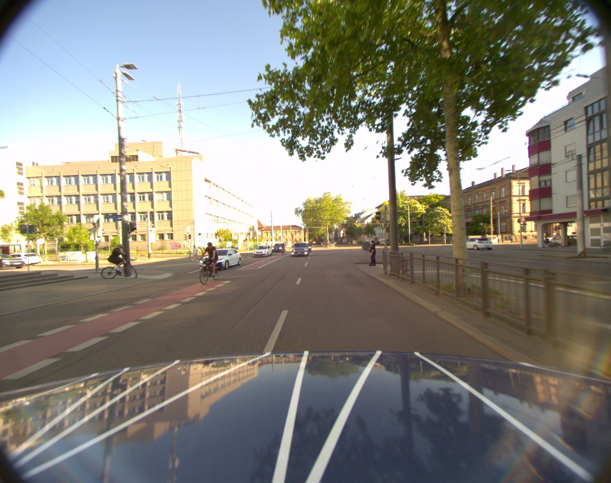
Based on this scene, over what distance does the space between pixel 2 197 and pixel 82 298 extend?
22.4 metres

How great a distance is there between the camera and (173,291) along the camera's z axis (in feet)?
28.3

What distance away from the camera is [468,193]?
63.9 m

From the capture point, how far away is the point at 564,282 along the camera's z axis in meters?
8.50

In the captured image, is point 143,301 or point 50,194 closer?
point 143,301

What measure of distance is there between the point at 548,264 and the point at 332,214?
58384mm

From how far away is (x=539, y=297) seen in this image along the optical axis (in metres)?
2.68

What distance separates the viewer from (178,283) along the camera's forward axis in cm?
1065

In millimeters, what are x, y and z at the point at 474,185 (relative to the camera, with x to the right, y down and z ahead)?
(54570, -19072, 69894)

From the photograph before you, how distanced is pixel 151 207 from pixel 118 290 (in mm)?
50944

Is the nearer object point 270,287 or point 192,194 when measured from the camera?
point 270,287

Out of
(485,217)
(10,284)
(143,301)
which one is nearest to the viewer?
(143,301)

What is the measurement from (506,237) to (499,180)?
21.7 meters

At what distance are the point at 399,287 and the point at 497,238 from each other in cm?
5886

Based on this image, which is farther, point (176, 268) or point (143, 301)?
point (176, 268)

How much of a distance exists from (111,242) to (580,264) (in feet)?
228

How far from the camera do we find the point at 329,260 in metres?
21.1

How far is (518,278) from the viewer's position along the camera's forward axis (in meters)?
9.52

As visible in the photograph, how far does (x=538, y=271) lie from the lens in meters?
11.2

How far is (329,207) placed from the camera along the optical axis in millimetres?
67090

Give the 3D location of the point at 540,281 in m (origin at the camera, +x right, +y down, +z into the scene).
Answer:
(9.63, 1.54, 8.85)

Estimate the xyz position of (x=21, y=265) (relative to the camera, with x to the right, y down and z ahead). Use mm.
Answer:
(-28642, 2144, 21536)

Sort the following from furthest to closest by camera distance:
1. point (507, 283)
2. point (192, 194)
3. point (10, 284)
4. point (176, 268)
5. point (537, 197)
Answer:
1. point (192, 194)
2. point (537, 197)
3. point (176, 268)
4. point (10, 284)
5. point (507, 283)
